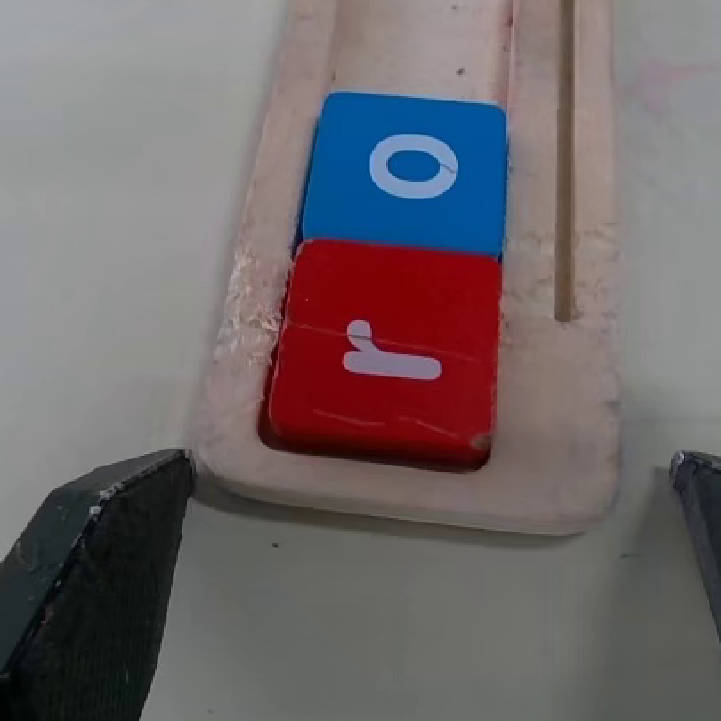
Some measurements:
The block located at (408,171) sits 110 millimeters from the camera.
Width-wise, the block located at (408,171) comes in at 30 millimeters.
